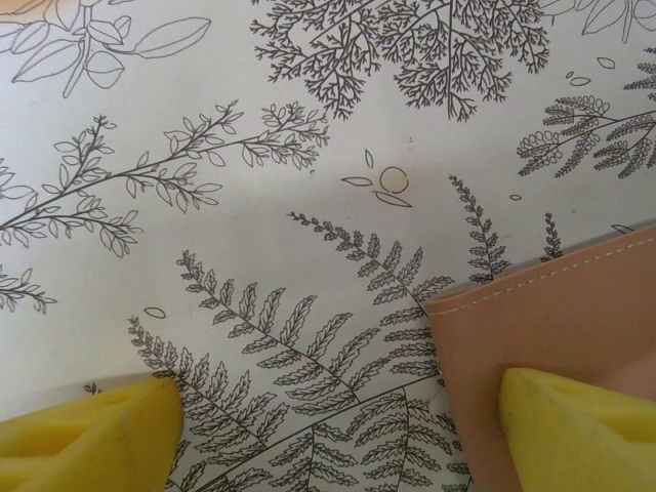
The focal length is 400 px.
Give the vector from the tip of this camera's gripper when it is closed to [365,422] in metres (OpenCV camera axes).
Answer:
(0.007, 0.009, 0.005)

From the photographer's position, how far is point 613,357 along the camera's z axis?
0.322ft

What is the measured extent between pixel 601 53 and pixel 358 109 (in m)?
0.073

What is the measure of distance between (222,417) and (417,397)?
48 mm

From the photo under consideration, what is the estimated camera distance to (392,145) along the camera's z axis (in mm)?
105

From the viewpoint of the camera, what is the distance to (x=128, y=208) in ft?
0.321

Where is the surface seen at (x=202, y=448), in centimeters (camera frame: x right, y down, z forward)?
(-3.1, 4.8, 9.5)

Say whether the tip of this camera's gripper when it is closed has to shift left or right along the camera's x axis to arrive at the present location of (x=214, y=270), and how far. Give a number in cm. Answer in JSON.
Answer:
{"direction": "left", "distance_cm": 3.1}

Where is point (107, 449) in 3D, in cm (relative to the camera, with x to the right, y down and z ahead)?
(-3.8, 3.4, 6.7)

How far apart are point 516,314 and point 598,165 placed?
1.99 inches

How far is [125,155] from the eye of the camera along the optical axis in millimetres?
99

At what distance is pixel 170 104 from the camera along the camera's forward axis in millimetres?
101

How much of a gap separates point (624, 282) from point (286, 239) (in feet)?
0.281

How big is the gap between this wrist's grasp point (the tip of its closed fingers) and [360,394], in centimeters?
0.8

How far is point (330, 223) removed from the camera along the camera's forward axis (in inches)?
4.02

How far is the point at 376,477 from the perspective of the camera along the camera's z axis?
98 millimetres

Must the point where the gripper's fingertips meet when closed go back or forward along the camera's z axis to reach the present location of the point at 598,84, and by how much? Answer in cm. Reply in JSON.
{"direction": "forward", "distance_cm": 1.9}

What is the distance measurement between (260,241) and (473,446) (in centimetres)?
7.3

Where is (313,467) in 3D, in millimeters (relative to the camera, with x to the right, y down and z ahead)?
(-4, 54, 97)

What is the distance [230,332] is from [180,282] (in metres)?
0.017

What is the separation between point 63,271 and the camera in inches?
3.75

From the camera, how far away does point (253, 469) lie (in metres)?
0.095
